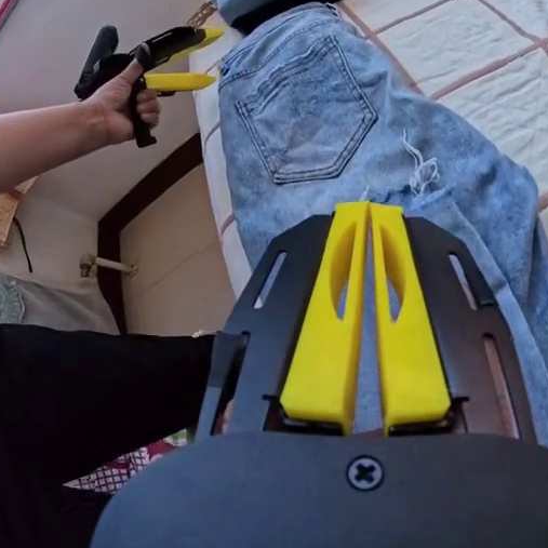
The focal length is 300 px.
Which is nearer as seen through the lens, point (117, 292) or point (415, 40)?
point (415, 40)

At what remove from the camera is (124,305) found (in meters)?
1.639

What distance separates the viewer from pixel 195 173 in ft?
4.998

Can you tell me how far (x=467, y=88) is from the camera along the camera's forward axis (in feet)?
0.887

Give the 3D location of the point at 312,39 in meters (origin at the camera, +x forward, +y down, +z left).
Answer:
(0.341, -0.317, -0.030)

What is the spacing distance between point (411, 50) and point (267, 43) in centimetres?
21.9

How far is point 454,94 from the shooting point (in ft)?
0.913

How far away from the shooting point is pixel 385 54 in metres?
0.347

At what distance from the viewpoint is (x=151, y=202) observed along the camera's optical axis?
66.34 inches

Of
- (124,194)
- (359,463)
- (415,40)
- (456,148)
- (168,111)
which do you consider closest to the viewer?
(359,463)

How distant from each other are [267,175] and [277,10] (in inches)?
15.34

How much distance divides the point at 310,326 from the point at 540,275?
228mm

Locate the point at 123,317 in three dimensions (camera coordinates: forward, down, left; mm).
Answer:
(1604, 233, 824)

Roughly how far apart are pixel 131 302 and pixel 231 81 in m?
1.448

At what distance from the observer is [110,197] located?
160.1 centimetres

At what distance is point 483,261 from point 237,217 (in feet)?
0.906

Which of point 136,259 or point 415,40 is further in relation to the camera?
point 136,259

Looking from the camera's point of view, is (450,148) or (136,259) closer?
(450,148)

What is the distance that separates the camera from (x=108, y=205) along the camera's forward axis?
5.404 feet

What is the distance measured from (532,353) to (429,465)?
0.206 metres

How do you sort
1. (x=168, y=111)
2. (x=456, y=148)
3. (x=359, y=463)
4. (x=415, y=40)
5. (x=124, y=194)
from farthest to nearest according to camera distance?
(x=124, y=194) > (x=168, y=111) > (x=415, y=40) > (x=456, y=148) > (x=359, y=463)

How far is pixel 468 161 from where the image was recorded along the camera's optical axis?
22.8 centimetres

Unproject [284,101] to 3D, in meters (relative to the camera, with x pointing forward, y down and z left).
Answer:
(0.355, -0.218, -0.002)
